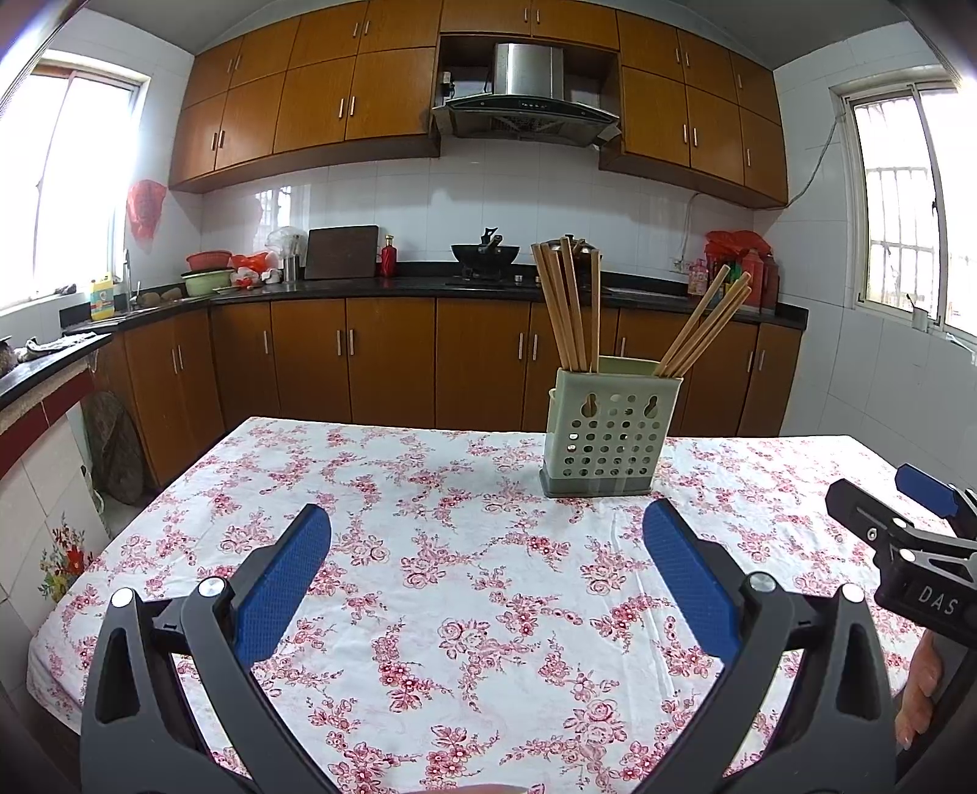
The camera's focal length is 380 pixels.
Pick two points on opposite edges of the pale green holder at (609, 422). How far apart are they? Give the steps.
True span: about 15.3 cm
Edge pixels: (602, 495), (619, 357)
Span in pixels = sqrt((619 - 602)^2 + (495 - 357)^2) = 139 px
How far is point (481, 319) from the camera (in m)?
1.470
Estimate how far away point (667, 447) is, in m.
0.508
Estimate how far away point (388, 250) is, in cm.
181.0
